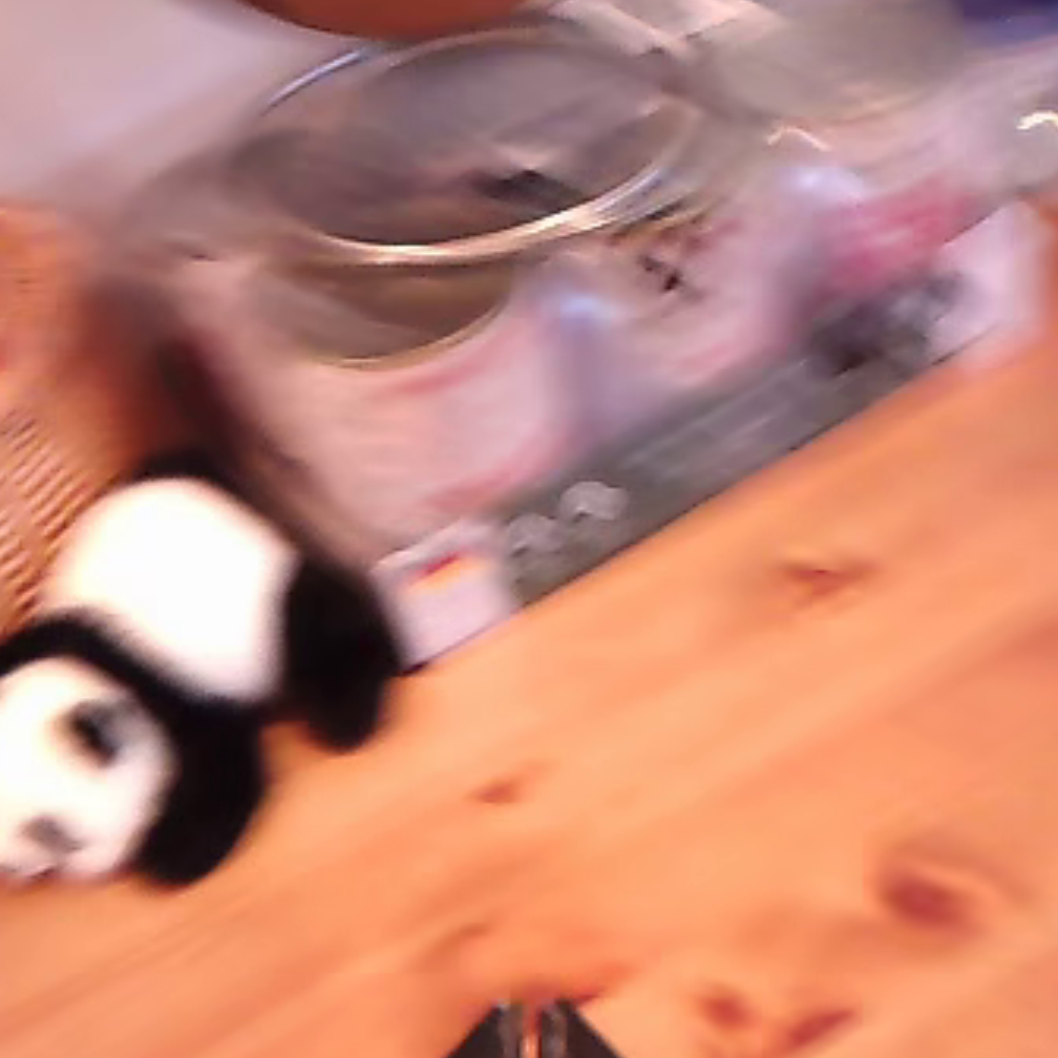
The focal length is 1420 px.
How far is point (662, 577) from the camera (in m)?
0.54
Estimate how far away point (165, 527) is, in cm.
49.1
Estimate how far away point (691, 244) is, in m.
0.49
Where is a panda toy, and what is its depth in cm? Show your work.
Location: (99, 754)
Edge pixels: (22, 880), (292, 544)
Apparent span = √((292 - 22)² + (880 - 544)²) = 431 px
Actual span ≈ 14.7 cm
Distance from the camera = focal length · actual span / apparent span = 1420 · 14.7 / 431 = 48.4 cm
